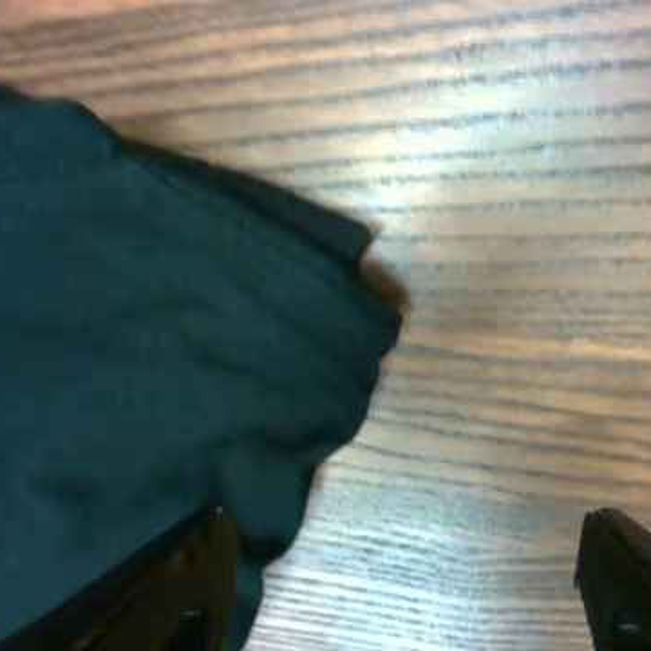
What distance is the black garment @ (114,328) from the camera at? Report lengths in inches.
That's 7.8 in.

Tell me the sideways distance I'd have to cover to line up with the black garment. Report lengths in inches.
3.9 in left to line up with the black garment.

